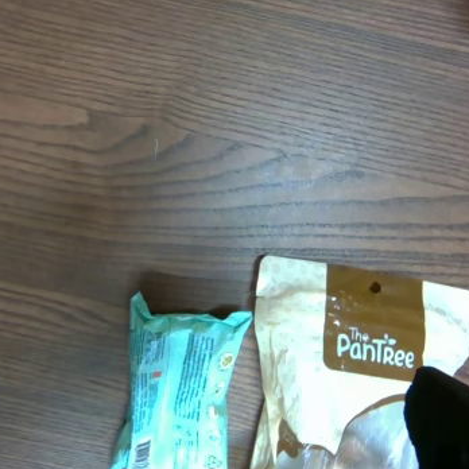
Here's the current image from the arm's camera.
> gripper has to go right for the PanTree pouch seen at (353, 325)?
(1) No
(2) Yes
2
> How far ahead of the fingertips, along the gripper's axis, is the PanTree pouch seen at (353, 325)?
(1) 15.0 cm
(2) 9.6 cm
1
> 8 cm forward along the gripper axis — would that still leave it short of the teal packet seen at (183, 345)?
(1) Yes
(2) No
1
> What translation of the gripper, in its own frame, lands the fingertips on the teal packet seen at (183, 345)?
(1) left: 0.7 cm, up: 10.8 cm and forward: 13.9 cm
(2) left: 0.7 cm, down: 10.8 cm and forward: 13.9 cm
2
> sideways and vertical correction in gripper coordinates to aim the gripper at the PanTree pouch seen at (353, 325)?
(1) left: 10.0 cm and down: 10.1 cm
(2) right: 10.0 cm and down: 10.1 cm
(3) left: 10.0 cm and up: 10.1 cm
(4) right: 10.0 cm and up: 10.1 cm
2
